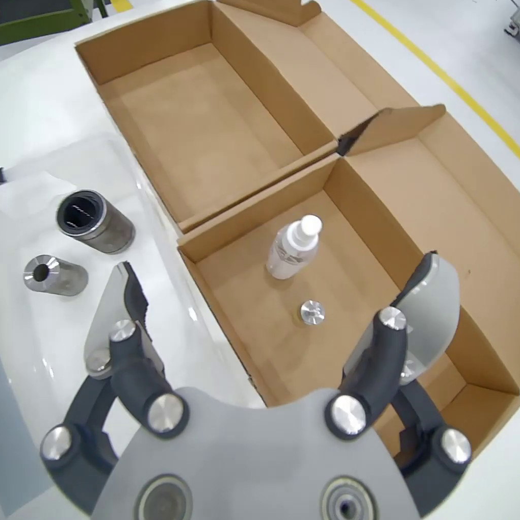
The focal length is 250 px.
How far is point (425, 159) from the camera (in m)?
0.362
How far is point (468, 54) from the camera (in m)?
1.450
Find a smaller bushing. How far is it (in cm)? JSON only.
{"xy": [53, 276], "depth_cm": 23.3}
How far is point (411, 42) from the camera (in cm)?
140.3
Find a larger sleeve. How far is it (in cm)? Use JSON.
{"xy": [94, 222], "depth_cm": 23.5}
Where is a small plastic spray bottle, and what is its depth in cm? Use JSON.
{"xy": [293, 246], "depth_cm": 19.7}
